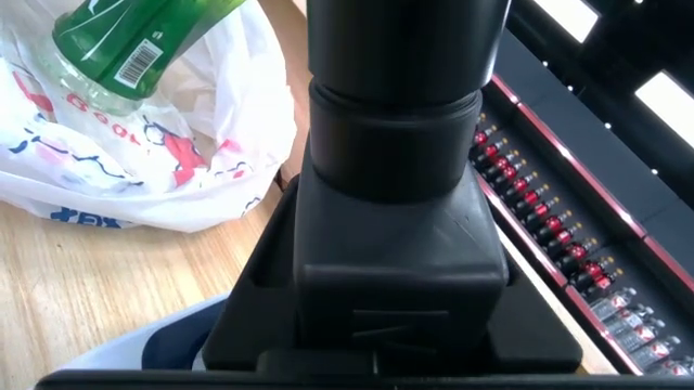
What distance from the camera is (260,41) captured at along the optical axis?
0.323m

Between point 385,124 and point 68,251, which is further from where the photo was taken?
point 68,251

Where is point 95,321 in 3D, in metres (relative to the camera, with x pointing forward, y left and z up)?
(0.152, 0.108, -0.053)

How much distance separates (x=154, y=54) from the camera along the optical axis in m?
0.237

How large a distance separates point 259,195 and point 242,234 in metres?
0.047

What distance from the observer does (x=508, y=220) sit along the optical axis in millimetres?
1716

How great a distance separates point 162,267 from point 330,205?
0.169 meters

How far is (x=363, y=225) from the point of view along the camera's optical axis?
6.5 centimetres

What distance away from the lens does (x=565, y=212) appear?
65.91 inches

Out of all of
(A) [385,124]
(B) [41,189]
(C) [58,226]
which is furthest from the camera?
(C) [58,226]

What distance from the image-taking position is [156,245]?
207mm

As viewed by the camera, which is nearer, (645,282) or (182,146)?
(182,146)

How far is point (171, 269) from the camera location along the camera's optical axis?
20.5 cm

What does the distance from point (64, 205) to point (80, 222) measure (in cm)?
2.2

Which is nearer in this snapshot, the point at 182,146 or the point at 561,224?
the point at 182,146

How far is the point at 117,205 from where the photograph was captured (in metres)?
0.161

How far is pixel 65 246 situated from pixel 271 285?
0.457ft

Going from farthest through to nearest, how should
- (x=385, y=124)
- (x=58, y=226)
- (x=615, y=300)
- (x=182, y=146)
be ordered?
(x=615, y=300)
(x=182, y=146)
(x=58, y=226)
(x=385, y=124)

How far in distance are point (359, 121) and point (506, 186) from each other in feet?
6.056

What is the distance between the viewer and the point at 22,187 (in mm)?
140

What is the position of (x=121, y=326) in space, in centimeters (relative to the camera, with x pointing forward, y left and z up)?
(15.9, 10.1, -5.8)

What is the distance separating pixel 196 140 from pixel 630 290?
1.962 metres

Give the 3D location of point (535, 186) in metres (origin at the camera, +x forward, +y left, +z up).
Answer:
(1.710, -0.911, 0.048)
